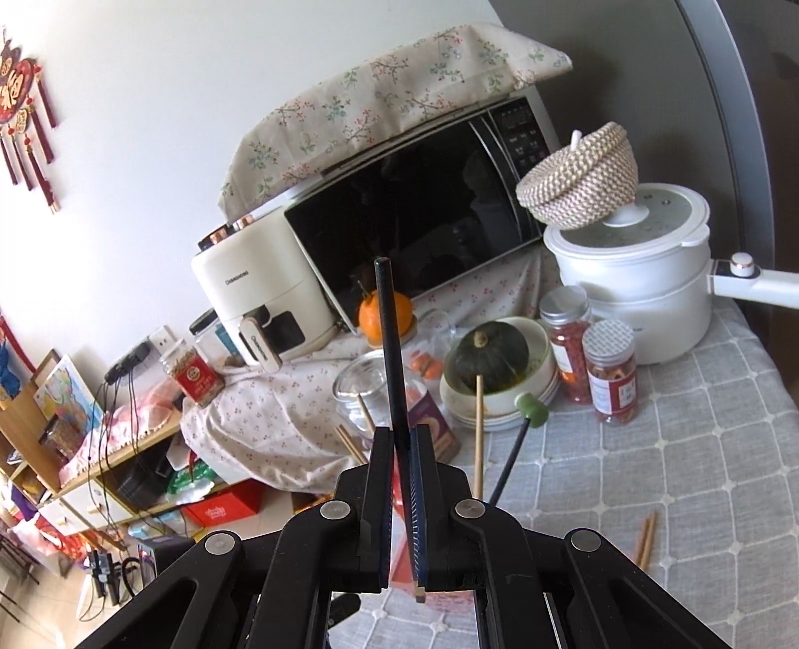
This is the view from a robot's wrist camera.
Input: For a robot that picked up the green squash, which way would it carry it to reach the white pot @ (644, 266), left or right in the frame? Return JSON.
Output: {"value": "right"}
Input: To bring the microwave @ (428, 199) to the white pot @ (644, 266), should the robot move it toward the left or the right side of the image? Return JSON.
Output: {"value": "right"}
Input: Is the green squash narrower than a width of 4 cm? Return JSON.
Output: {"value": false}
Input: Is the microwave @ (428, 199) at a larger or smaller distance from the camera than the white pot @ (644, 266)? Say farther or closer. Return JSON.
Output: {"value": "farther"}
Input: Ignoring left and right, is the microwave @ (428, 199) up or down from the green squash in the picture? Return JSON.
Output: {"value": "up"}
